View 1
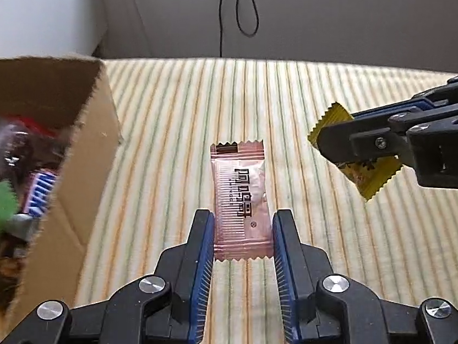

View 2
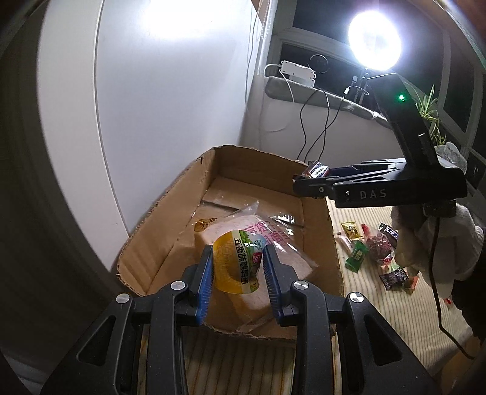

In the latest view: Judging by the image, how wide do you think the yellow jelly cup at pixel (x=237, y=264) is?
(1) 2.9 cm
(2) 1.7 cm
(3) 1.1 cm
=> 1
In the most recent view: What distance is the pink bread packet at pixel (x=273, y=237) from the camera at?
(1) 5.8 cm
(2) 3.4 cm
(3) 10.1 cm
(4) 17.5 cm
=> 4
